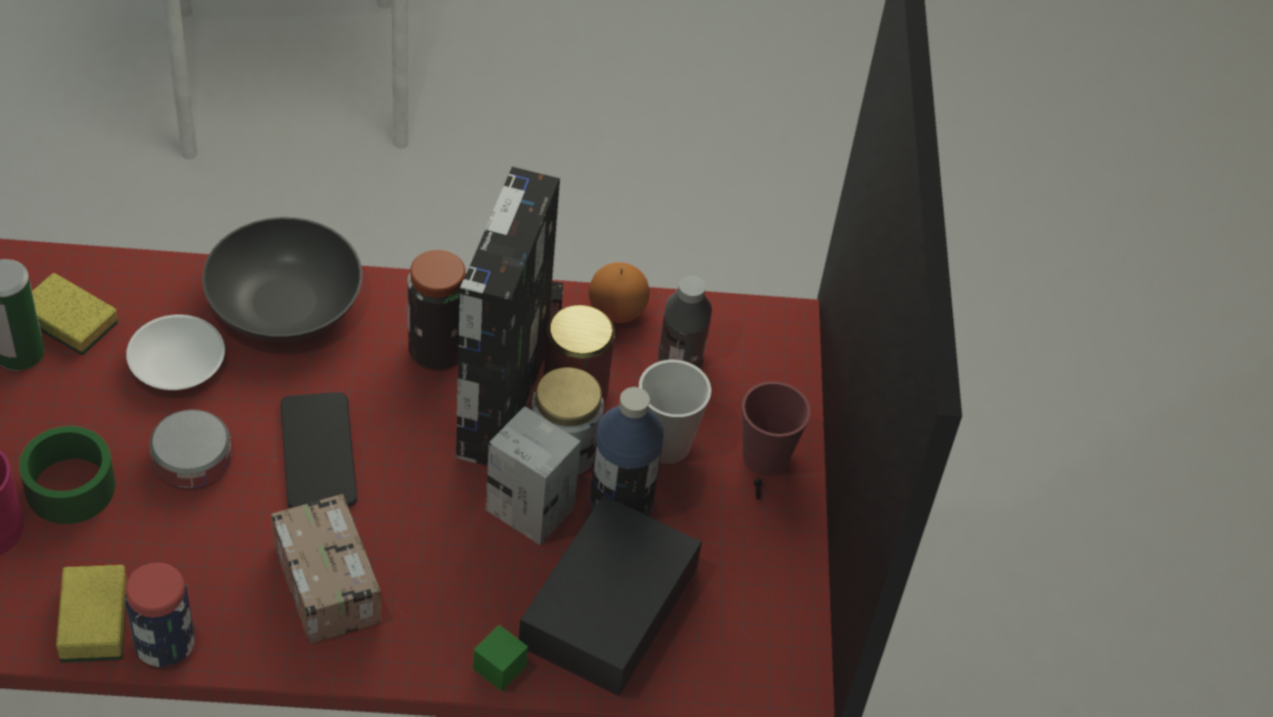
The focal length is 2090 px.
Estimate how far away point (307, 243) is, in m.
2.434
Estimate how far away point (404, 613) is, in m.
2.160
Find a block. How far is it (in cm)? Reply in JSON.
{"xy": [500, 658], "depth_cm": 209.1}
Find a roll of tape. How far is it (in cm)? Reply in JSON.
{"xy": [60, 450], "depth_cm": 223.0}
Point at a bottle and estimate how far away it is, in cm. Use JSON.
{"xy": [686, 323], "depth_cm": 232.0}
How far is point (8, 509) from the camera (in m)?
2.130
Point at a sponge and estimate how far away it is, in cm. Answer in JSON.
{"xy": [92, 613], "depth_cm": 209.3}
